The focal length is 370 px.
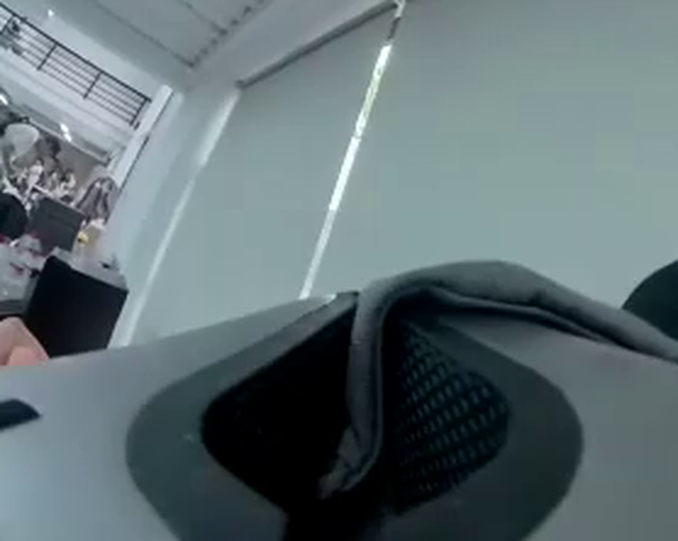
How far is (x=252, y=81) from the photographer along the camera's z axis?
2.470 metres

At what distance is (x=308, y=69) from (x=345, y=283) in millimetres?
1302

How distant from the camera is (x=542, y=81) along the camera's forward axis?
690mm

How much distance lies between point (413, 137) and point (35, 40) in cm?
732.4

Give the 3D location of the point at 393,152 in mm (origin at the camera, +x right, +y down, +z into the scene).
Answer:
(160, -336, 1027)

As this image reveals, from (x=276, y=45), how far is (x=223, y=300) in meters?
1.571

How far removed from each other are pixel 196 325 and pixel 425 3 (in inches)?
66.34

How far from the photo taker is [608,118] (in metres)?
0.565

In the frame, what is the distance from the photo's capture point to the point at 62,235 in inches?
131.39

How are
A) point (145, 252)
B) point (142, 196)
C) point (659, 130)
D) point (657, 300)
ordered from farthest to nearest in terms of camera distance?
point (142, 196), point (145, 252), point (659, 130), point (657, 300)

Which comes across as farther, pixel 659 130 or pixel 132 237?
pixel 132 237

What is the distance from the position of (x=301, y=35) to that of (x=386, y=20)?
699 mm

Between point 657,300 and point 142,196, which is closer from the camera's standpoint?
point 657,300

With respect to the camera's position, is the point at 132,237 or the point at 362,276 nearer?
the point at 362,276

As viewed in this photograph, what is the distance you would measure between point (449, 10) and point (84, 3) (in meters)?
3.601

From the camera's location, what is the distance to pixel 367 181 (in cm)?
108.2

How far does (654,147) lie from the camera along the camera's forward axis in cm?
49.5

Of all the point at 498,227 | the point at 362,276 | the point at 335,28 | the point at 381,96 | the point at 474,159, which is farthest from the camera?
the point at 335,28

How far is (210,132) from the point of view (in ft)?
8.556

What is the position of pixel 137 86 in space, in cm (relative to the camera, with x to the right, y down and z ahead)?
(-379.5, -305.9, 572.8)

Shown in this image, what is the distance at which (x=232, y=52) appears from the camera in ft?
7.884

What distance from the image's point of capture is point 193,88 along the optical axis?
10.584 feet

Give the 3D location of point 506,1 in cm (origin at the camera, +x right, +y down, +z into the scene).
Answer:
(50.3, -75.5, 81.0)
